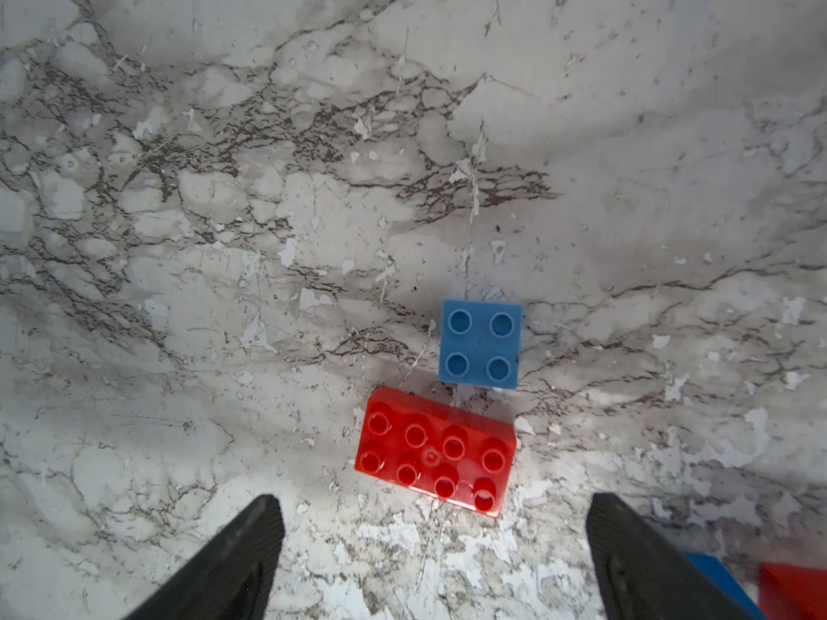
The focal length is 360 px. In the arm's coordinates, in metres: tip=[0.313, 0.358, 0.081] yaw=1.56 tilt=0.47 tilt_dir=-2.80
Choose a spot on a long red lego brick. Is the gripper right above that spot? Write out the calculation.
Long red lego brick: pixel (442, 451)
Where the gripper would land: (449, 448)
Gap right in the picture ≈ -0.003 m
Gap up in the picture ≈ -0.003 m
Picture right, in the arm's axes = (cos(yaw), sin(yaw)) = (cos(1.56), sin(1.56)) = (0.011, 1.000)
Picture up, in the arm's axes = (-sin(yaw), cos(yaw)) = (-1.000, 0.011)
Move = gap right * picture right + gap up * picture up = -0.003 * (0.011, 1.000) + (-0.003) * (-1.000, 0.011) = (0.003, -0.003) m
New position = tip + move = (0.313, 0.358) + (0.003, -0.003) = (0.316, 0.355) m
Distance to move = sqrt(0.003^2 + (-0.003)^2) = 0.004 m
Lined up (within 0.02 m)? 0.004 < 0.02, so yes
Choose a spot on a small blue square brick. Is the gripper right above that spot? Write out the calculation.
Small blue square brick: pixel (481, 327)
Where the gripper would land: (449, 448)
Gap right in the picture ≈ 0.013 m
Gap up in the picture ≈ 0.046 m
Picture right, in the arm's axes = (cos(yaw), sin(yaw)) = (cos(1.56), sin(1.56)) = (0.011, 1.000)
Picture up, in the arm's axes = (-sin(yaw), cos(yaw)) = (-1.000, 0.011)
Move = gap right * picture right + gap up * picture up = 0.013 * (0.011, 1.000) + 0.046 * (-1.000, 0.011) = (-0.046, 0.014) m
New position = tip + move = (0.313, 0.358) + (-0.046, 0.014) = (0.267, 0.372) m
Distance to move = sqrt((-0.046)^2 + 0.014^2) = 0.048 m
Lined up (within 0.02 m)? 0.048 >= 0.02, so no
